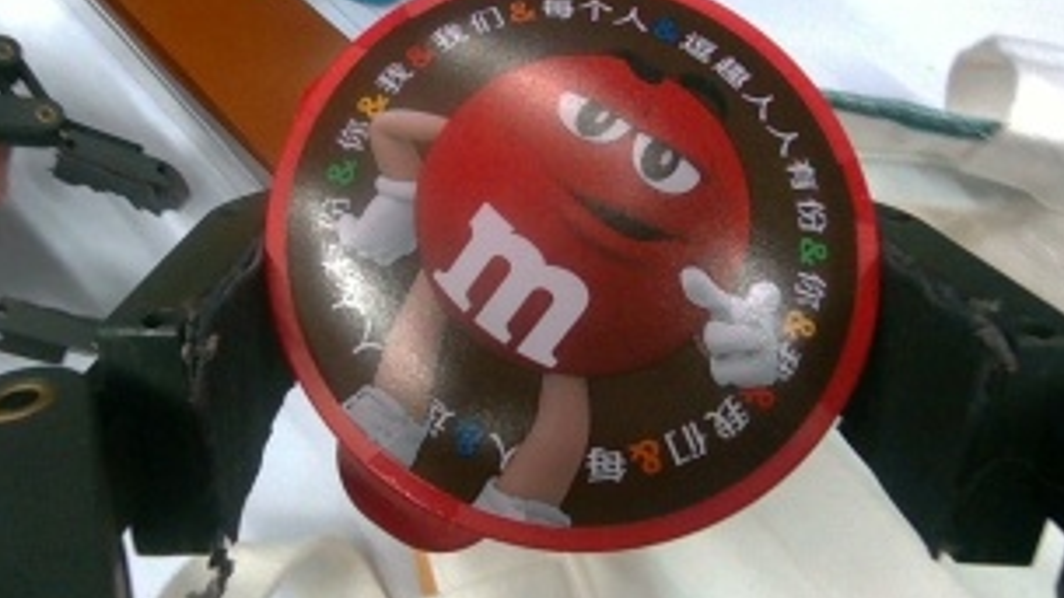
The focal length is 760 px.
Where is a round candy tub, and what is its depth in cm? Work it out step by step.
Location: (575, 250)
Endpoints: (267, 255), (876, 255)
Apparent size = 876 − 267 = 609 px
Physical size ≈ 6.6 cm
Depth = focal length × physical size / apparent size = 760 × 6.6 / 609 = 8.2 cm
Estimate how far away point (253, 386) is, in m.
0.080
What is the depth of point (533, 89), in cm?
8.8
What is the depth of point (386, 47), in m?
0.090
